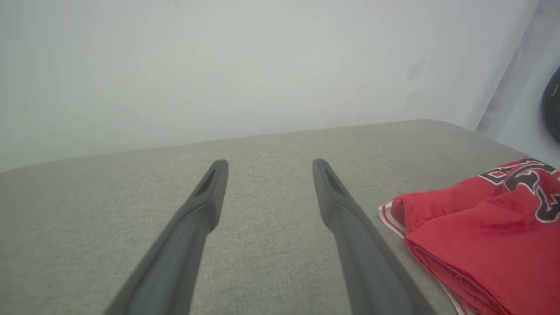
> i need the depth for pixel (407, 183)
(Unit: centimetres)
Close to 31.6 cm.
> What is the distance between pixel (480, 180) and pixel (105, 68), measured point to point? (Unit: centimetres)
Around 69.3 cm, point to point.
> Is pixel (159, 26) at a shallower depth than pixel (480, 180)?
no
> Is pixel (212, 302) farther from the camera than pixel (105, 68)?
no
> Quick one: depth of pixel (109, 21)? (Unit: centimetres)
Looks like 41.5 cm.
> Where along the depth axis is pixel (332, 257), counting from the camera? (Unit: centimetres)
I'd say 21.0 cm.
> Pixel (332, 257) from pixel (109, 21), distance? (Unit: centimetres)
57.8 cm or so.
